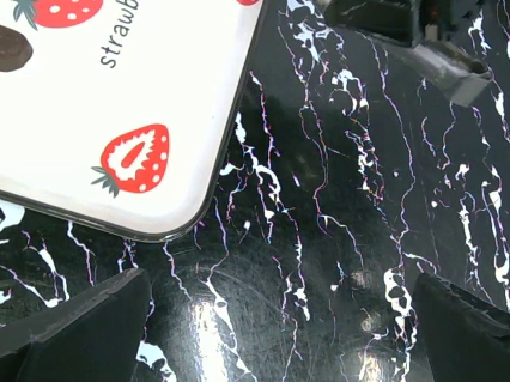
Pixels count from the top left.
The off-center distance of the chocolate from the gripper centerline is 20 centimeters to the left.
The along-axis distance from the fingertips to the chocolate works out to 23 centimeters.
